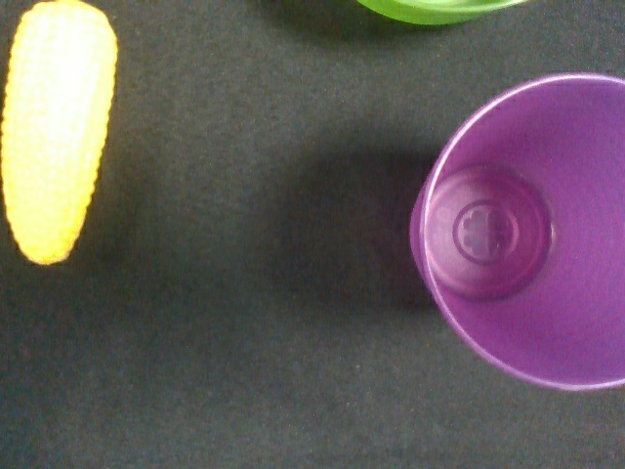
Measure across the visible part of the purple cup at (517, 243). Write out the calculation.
Physical size ≈ 6.9 cm
Endpoints: (517, 87), (517, 376)
Size in pixels = 376 − 87 = 289 px
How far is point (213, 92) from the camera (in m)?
0.23
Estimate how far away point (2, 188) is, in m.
0.23
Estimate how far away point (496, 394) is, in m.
0.23
